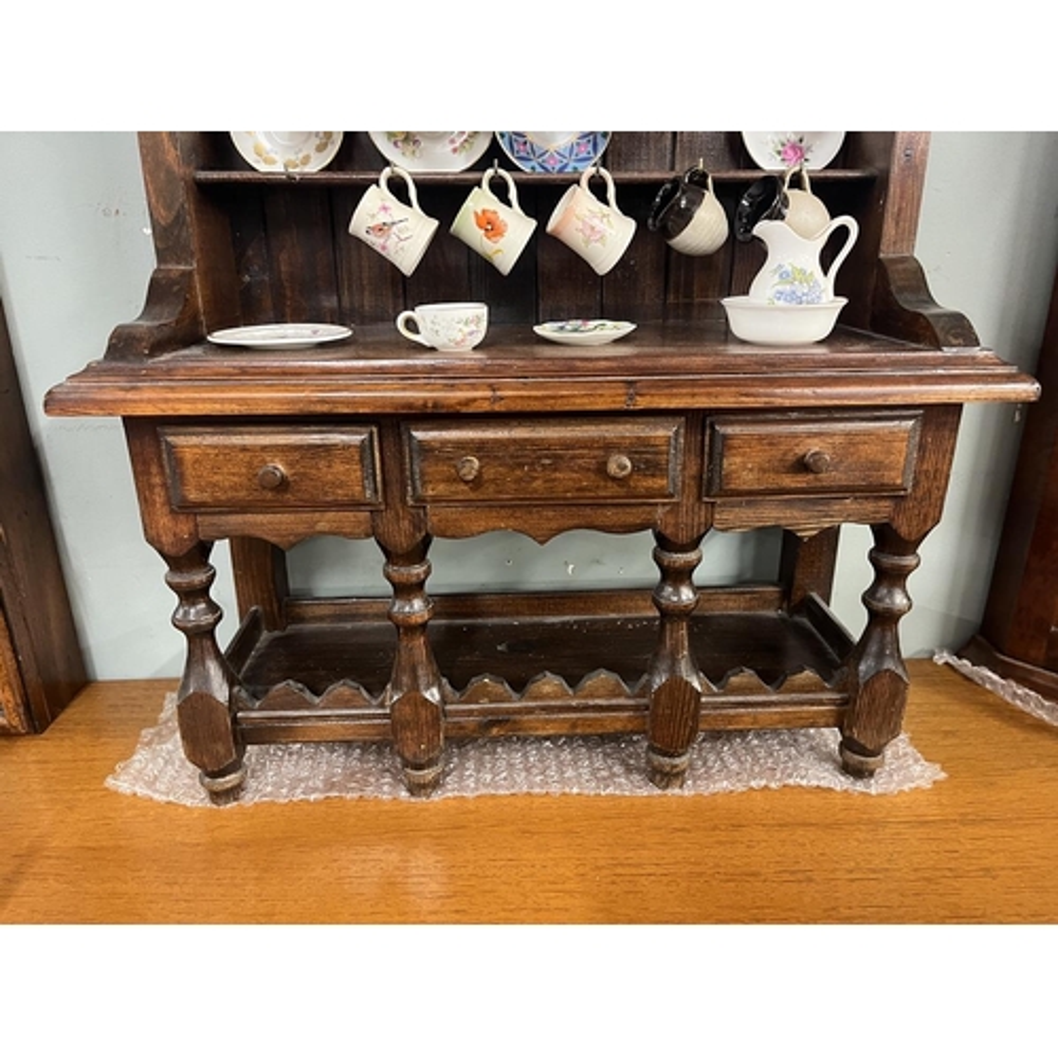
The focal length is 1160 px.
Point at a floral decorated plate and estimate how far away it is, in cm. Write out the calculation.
Pixel: (280, 335)
Endpoints: (208, 337), (352, 333)
Size in pixels = sqrt((352 - 208)^2 + (337 - 333)^2) = 144 px
Physical size ≈ 9.1 cm
Depth = focal length * physical size / size in pixels = 1160 * 9.1 / 144 = 73.3 cm
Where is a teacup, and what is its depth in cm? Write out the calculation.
Pixel: (394, 223)
Endpoints: (379, 176), (413, 269)
Size in pixels = sqrt((413 - 379)^2 + (269 - 176)^2) = 99 px
Physical size ≈ 6.4 cm
Depth = focal length * physical size / size in pixels = 1160 * 6.4 / 99 = 75.0 cm
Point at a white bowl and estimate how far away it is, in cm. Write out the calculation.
Pixel: (781, 320)
Endpoints: (728, 320), (836, 320)
Size in pixels = 836 - 728 = 108 px
Physical size ≈ 6.7 cm
Depth = focal length * physical size / size in pixels = 1160 * 6.7 / 108 = 72.0 cm
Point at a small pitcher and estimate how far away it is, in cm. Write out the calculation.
Pixel: (798, 263)
Endpoints: (750, 297), (858, 225)
Size in pixels = sqrt((858 - 750)^2 + (297 - 225)^2) = 130 px
Physical size ≈ 8.0 cm
Depth = focal length * physical size / size in pixels = 1160 * 8.0 / 130 = 71.4 cm
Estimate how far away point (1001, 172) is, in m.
0.845
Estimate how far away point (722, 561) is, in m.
0.939
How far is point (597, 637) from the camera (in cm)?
87.2
